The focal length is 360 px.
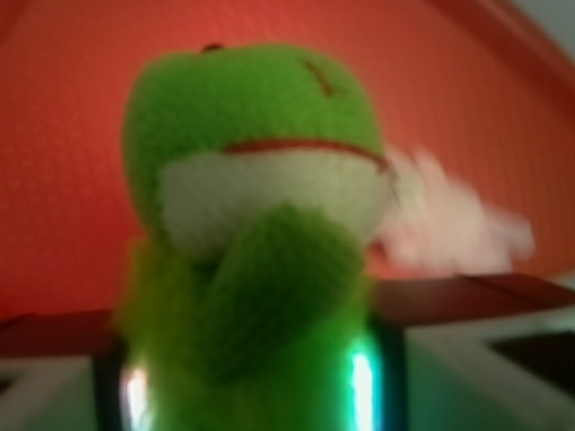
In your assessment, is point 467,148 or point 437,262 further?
point 467,148

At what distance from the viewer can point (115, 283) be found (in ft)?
0.505

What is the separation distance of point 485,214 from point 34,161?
190 mm

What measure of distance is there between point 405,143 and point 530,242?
0.082 m

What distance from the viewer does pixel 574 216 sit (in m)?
0.186

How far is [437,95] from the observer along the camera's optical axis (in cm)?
17.0

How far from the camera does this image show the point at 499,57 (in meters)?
0.173

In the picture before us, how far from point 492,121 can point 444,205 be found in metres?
0.066

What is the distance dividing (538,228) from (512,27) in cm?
9.8

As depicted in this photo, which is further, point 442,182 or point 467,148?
point 467,148

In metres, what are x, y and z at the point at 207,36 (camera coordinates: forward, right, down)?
(0.152, -0.035, -0.079)

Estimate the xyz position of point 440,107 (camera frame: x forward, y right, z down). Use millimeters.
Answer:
(170, 71, -50)

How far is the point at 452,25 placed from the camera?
0.169m

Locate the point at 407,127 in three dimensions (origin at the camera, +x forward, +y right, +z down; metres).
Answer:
(0.169, 0.055, -0.040)

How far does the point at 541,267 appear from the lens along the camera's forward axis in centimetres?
18.5

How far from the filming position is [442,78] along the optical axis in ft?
0.556

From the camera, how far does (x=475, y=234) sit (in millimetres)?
143

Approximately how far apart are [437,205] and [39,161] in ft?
0.548

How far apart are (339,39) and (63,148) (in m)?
0.133

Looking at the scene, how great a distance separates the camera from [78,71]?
0.476 feet

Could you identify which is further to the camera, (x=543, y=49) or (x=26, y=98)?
(x=543, y=49)
